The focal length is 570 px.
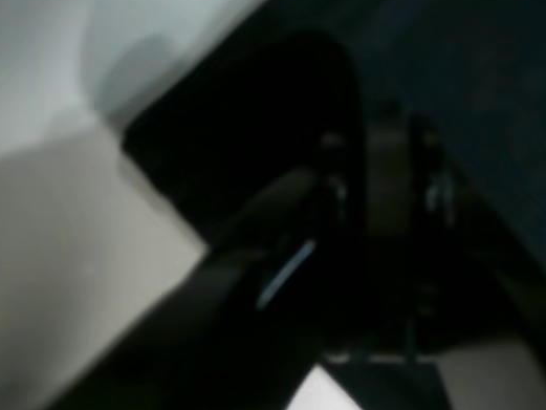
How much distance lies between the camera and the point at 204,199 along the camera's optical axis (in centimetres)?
16.1

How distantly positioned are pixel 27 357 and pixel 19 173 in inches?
1.79

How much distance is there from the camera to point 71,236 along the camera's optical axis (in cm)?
15.8

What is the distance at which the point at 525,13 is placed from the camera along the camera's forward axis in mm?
184

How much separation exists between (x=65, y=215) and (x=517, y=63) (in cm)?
14.6

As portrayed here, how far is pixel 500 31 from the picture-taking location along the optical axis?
183 mm

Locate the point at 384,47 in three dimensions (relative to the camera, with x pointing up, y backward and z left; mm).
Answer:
(49, -170, -35)

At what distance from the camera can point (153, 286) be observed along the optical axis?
0.527 ft

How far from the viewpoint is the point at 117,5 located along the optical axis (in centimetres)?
15.9

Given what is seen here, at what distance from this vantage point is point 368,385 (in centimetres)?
17.3

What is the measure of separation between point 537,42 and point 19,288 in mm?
174

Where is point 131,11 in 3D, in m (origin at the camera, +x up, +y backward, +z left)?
(0.053, -0.160, 0.037)

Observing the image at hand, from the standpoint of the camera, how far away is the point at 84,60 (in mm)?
158

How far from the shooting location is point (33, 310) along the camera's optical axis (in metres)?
0.157

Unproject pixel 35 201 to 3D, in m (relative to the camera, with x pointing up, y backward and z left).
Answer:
(0.001, -0.156, 0.058)
